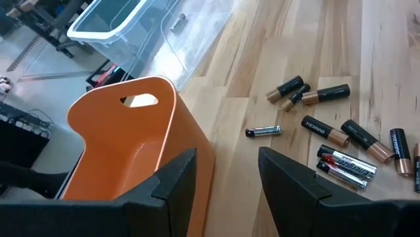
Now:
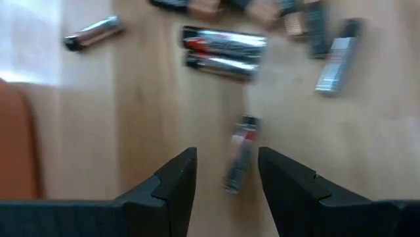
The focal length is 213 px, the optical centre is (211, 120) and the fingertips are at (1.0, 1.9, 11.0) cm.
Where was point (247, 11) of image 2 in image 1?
[370, 148]
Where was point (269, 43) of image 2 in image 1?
[379, 170]
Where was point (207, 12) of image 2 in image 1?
[341, 141]
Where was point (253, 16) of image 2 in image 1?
[373, 152]
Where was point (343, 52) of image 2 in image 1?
out of view
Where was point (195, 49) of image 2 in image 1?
[326, 160]
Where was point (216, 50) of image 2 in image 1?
[340, 165]
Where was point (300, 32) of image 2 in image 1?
[408, 172]
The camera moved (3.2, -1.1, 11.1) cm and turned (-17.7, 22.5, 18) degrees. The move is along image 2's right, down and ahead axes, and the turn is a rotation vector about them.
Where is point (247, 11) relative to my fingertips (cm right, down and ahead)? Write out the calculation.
Same point in image 1: (370, 148)
Lens distortion: small
Corrected for the turn = (370, 148) rotated by (17.7, -22.5, -18) degrees = (260, 51)
Parallax in y = 51 - 11 = 40 px
Pixels from centre = 51 - 120 = -69 px
Depth = (focal length × move down - pixels from centre × move ahead) / parallax = (213 × (-1.1) - (-69) × 11.1) / 40 = (-234.3 - (-765.9)) / 40 = 531.6 / 40 = 13.3 cm
Right of the camera = (x - centre x) × depth / focal length = (247 - 211) × 13.3 / 213 = 2.2 cm
Down from the camera = (y - centre y) × depth / focal length = (11 - 120) × 13.3 / 213 = -6.8 cm
Offset = (right, down, depth) - fingertips = (2.2, -6.8, 13.3) - (1.0, 1.9, 11.0) = (1.2, -8.7, 2.3) cm
Would closing now pinch that exact spot? no
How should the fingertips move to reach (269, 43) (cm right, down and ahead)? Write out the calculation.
Same point in image 1: (379, 170)
Lens distortion: small
Corrected for the turn = (379, 170) rotated by (17.7, -22.5, -18) degrees = (269, 68)
Parallax in y = 68 - 43 = 25 px
Pixels from centre = 68 - 120 = -52 px
Depth = (focal length × move down - pixels from centre × move ahead) / parallax = (213 × (-1.1) - (-52) × 11.1) / 25 = (-234.3 - (-577.2)) / 25 = 342.9 / 25 = 13.7 cm
Right of the camera = (x - centre x) × depth / focal length = (269 - 211) × 13.7 / 213 = 3.7 cm
Down from the camera = (y - centre y) × depth / focal length = (43 - 120) × 13.7 / 213 = -5.0 cm
Offset = (right, down, depth) - fingertips = (3.7, -5.0, 13.7) - (1.0, 1.9, 11.0) = (2.7, -6.9, 2.7) cm
Would closing now pinch that exact spot? no
